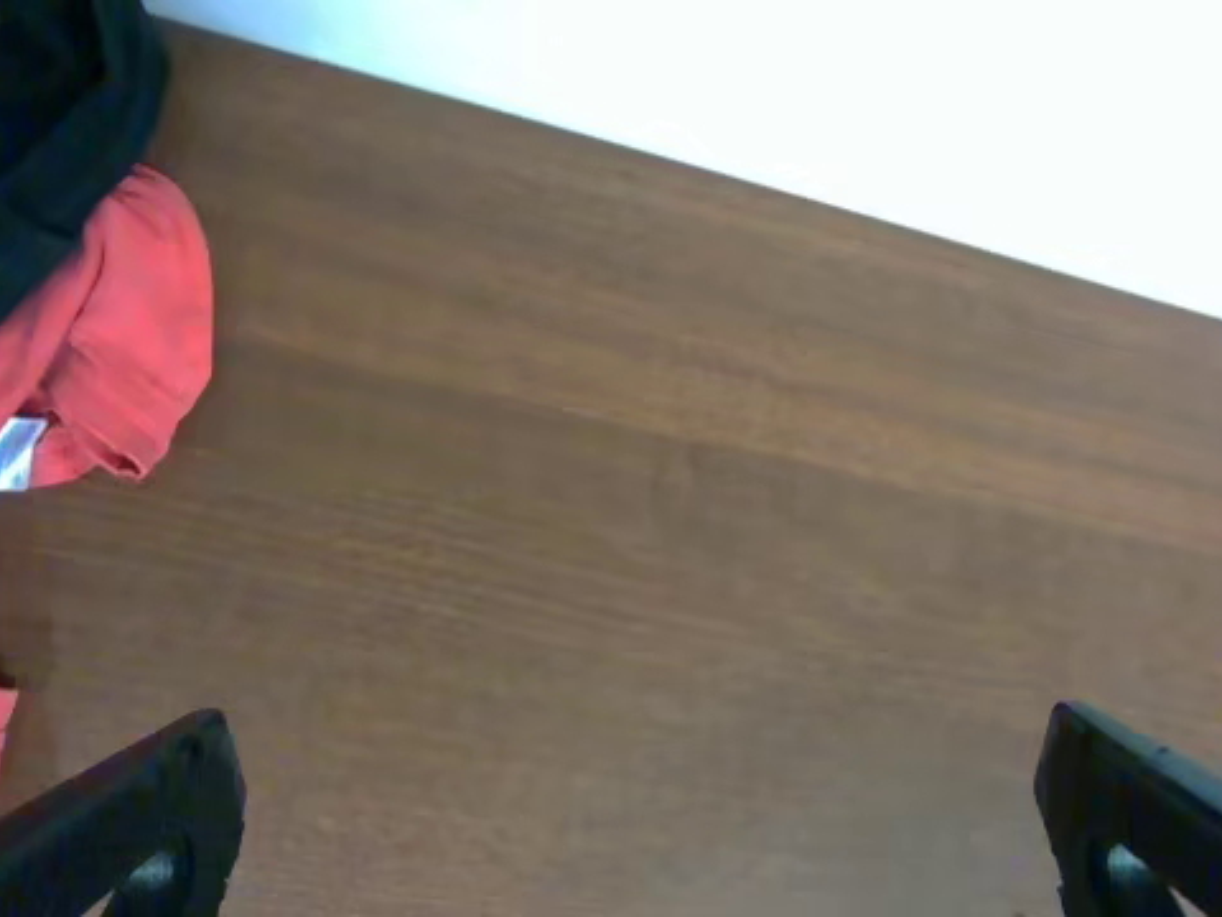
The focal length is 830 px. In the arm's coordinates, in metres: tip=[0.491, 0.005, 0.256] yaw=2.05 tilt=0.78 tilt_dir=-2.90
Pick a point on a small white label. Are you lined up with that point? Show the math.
Small white label: pixel (1, 467)
Where the gripper would land if lowered straight down: (501, 719)
Gap right in the image ~ -0.198 m
Gap up in the image ~ 0.090 m
Image right, in the arm's axes = (cos(yaw), sin(yaw)) = (cos(2.05), sin(2.05)) = (-0.461, 0.887)
Image up, in the arm's axes = (-sin(yaw), cos(yaw)) = (-0.887, -0.461)
Move = gap right * image right + gap up * image up = -0.198 * (-0.461, 0.887) + 0.090 * (-0.887, -0.461) = (0.011, -0.217) m
Target = tip + move = (0.491, 0.005) + (0.011, -0.217) = (0.502, -0.212) m
Distance to move = sqrt(0.011**2 + (-0.217)**2) = 0.217 m
Lined up (within 0.02 m)? 0.217 >= 0.02, so no
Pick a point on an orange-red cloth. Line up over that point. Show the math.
Orange-red cloth: pixel (92, 360)
Where the gripper would land if lowered straight down: (501, 719)
Gap right in the image ~ -0.164 m
Gap up in the image ~ 0.129 m
Image right, in the arm's axes = (cos(yaw), sin(yaw)) = (cos(2.05), sin(2.05)) = (-0.461, 0.887)
Image up, in the arm's axes = (-sin(yaw), cos(yaw)) = (-0.887, -0.461)
Move = gap right * image right + gap up * image up = -0.164 * (-0.461, 0.887) + 0.129 * (-0.887, -0.461) = (-0.039, -0.205) m
Target = tip + move = (0.491, 0.005) + (-0.039, -0.205) = (0.452, -0.200) m
Distance to move = sqrt((-0.039)**2 + (-0.205)**2) = 0.209 m
Already lined up (within 0.02 m)? 0.209 >= 0.02, so no
